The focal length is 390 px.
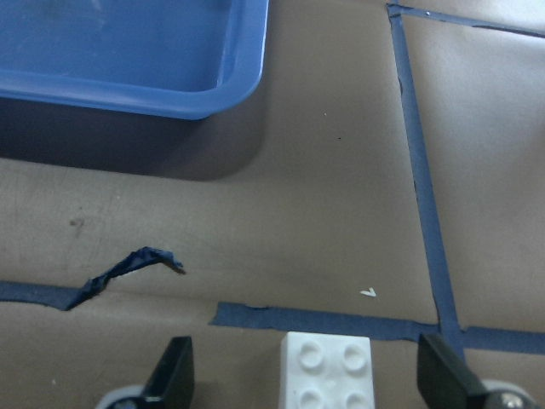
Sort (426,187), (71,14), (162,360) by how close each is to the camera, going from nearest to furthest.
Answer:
1. (162,360)
2. (426,187)
3. (71,14)

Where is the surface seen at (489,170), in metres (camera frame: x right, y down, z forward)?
(0.124, -0.018, 0.230)

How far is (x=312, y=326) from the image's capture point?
0.17 meters

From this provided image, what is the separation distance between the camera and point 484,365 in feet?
0.56

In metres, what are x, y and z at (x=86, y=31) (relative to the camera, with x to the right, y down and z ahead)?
(-0.120, -0.107, 0.245)

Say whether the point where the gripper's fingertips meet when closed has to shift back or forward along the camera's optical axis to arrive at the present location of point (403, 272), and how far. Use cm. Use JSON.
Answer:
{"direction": "forward", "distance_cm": 2.9}

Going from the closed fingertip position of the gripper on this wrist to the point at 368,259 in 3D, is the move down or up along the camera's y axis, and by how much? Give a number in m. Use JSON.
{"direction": "up", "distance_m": 0.032}

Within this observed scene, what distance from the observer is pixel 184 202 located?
7.56 inches

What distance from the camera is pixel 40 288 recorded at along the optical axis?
0.533ft

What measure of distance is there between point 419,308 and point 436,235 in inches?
1.64

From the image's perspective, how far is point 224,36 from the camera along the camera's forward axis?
0.849ft

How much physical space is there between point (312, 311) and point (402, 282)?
46 millimetres

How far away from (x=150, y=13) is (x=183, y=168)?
0.424 feet

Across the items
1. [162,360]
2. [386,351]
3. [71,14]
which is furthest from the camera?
[71,14]

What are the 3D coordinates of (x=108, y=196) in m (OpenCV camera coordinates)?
(-0.081, -0.003, 0.188)

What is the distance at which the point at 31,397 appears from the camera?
142 millimetres

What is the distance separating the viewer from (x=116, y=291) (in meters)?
0.17

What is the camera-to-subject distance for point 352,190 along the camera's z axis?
8.24 inches

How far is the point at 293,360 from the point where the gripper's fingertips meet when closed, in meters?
0.02

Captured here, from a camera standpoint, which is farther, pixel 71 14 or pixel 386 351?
pixel 71 14

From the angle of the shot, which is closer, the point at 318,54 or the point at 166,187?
the point at 166,187

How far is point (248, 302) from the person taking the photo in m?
0.17

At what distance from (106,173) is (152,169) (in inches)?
0.86

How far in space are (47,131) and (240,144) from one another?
0.325 ft

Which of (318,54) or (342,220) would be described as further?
(318,54)

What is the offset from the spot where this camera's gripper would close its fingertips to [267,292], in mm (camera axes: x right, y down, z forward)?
(-15, -20, 15)

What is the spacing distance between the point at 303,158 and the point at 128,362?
129 mm
